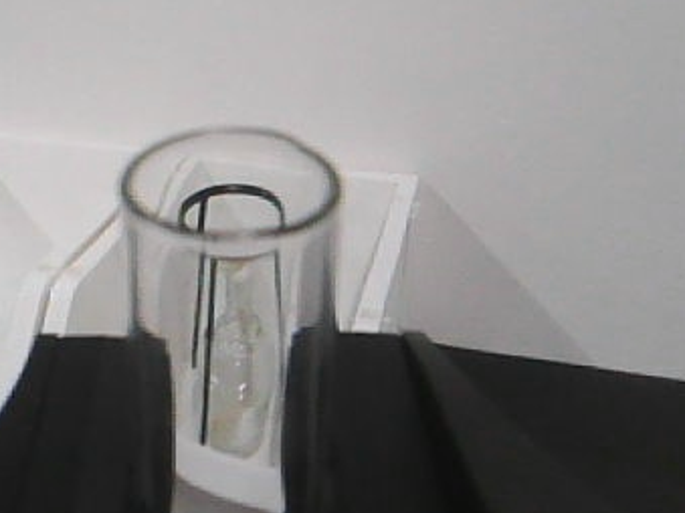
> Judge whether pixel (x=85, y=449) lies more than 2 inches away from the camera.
Yes
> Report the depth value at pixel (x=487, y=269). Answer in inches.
Roughly 24.9 inches.
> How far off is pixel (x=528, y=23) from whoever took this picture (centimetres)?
56.3 centimetres, roughly.
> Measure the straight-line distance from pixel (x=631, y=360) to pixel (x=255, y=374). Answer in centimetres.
Just about 53.5 centimetres.
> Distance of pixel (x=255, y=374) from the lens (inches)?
Maybe 5.6 inches.
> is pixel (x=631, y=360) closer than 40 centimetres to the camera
No
